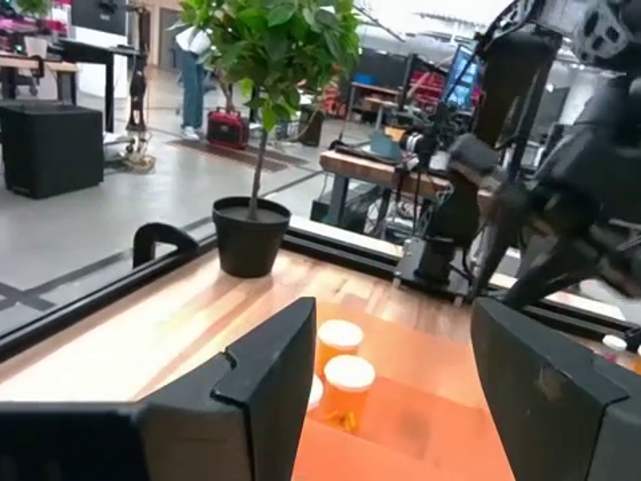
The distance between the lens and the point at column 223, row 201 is 72 cm.
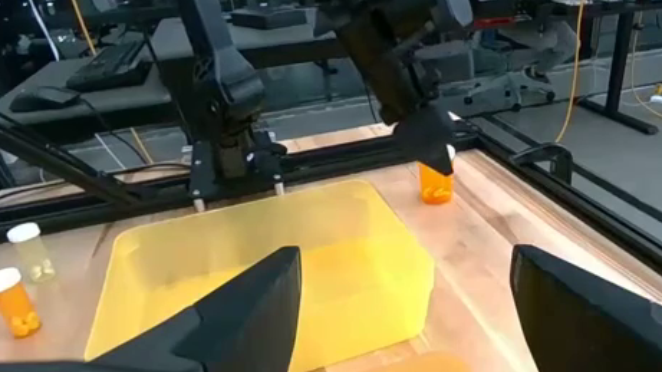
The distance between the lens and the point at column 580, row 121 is 302 cm.
